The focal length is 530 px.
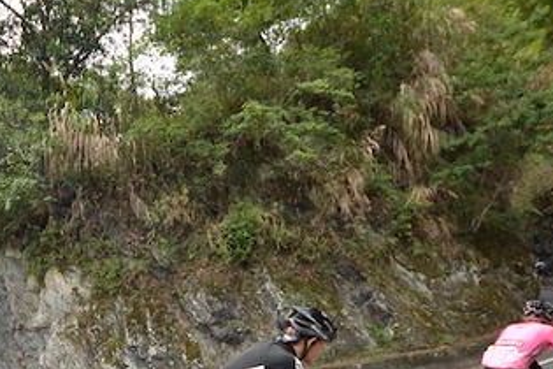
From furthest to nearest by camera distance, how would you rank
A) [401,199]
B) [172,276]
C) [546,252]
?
1. [546,252]
2. [401,199]
3. [172,276]

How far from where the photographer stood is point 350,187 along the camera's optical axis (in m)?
12.9

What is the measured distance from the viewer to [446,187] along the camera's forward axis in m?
14.1

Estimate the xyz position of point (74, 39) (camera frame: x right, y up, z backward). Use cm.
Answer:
(-567, 402, -1451)

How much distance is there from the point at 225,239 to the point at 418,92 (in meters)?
6.20

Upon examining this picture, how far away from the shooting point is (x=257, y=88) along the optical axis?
42.5ft

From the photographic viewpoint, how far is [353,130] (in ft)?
47.4

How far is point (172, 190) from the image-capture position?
12178mm

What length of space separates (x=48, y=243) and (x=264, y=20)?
7110 mm

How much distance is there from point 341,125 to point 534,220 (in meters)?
16.7

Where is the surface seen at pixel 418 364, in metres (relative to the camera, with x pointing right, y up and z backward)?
(2.59, -3.47, -10.51)

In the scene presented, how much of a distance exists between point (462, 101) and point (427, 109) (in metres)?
0.98

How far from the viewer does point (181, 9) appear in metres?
12.6

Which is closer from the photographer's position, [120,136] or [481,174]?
[120,136]

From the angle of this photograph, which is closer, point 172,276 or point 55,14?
point 172,276

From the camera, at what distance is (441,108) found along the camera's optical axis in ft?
47.4

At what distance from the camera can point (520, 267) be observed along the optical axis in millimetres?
15884

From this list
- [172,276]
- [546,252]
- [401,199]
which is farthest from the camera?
[546,252]

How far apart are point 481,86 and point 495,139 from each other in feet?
4.23

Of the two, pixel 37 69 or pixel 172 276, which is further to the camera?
pixel 37 69

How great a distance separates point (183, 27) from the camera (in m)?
12.5

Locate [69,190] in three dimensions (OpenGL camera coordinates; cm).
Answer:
(-502, -12, -1210)

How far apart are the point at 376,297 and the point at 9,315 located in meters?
8.52
